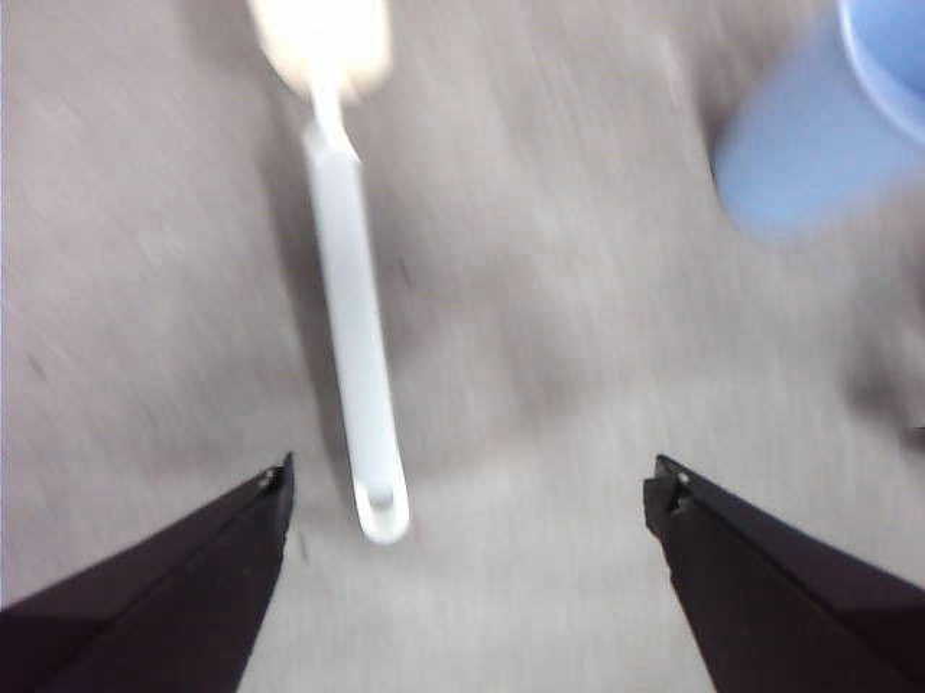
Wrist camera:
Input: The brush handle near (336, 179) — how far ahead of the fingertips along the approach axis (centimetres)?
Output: 15.9 centimetres
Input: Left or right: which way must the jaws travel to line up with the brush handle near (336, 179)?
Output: Left
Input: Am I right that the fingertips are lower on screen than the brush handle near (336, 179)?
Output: Yes
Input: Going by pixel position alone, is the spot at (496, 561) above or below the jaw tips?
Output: Below
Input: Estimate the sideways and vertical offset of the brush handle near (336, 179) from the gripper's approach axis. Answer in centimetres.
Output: Left: 5.6 centimetres / up: 4.2 centimetres
